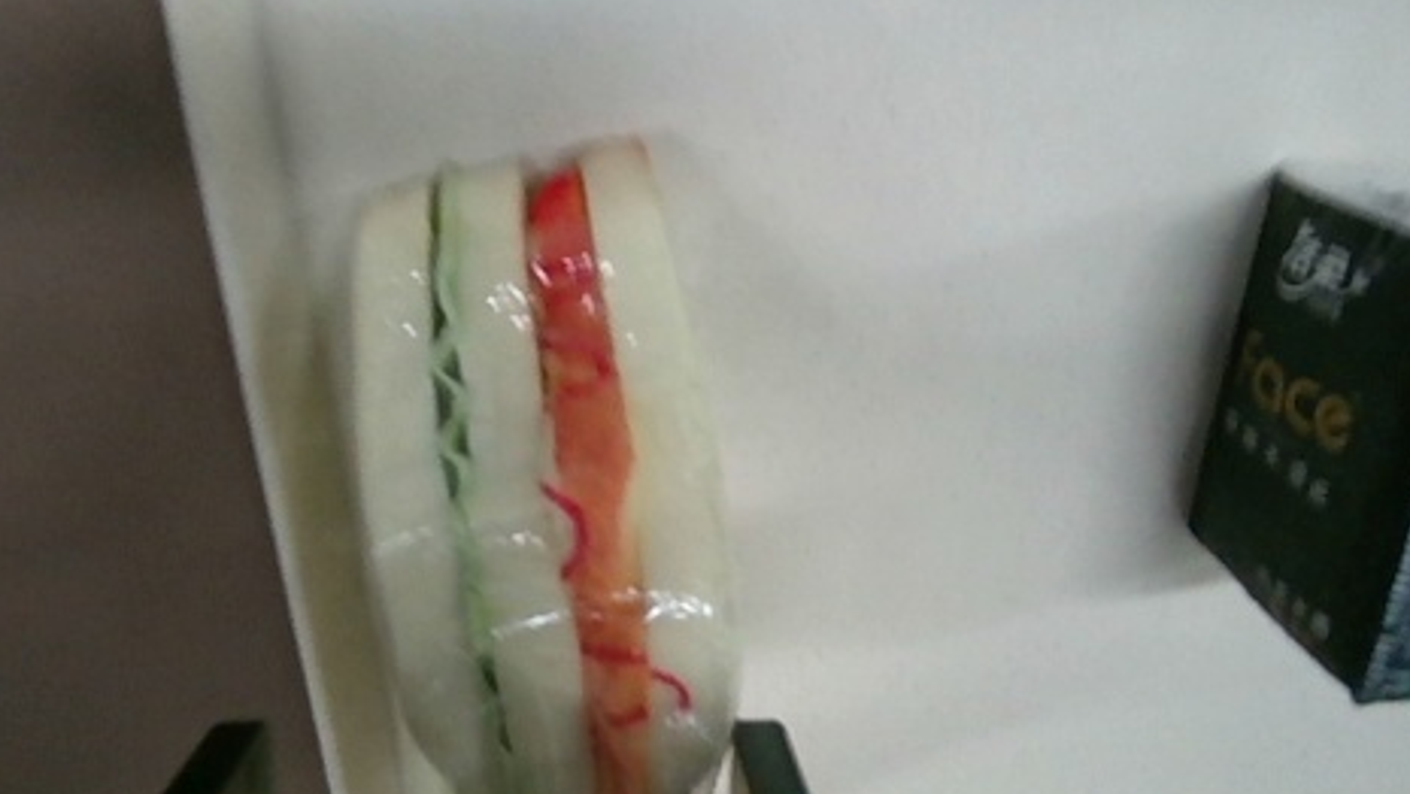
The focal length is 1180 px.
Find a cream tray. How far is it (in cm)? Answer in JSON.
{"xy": [1050, 31], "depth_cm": 19.8}
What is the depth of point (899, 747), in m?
0.24
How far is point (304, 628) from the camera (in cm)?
21.8
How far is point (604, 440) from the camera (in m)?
0.16
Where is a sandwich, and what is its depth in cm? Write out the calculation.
Position in the image: (547, 574)
Edges: (381, 617), (727, 578)
Size in the image = sqrt((727 - 381)^2 + (617 - 578)^2) = 348 px
Physical size: about 4.6 cm
Depth = focal length * physical size / size in the image = 1180 * 4.6 / 348 = 15.6 cm
